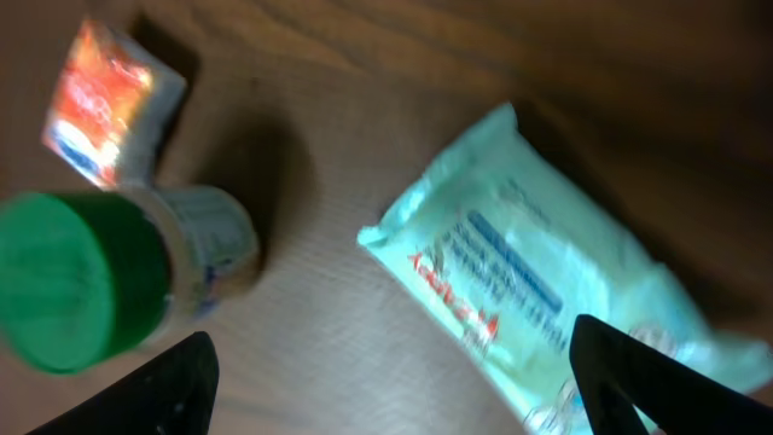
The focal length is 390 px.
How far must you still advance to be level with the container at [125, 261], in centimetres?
4.3

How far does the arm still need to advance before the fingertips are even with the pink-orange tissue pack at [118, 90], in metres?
0.127

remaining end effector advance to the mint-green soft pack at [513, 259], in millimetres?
54

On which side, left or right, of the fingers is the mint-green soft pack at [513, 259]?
right

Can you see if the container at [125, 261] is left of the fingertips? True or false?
True

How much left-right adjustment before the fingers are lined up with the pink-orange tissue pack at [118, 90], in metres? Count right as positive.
-0.131

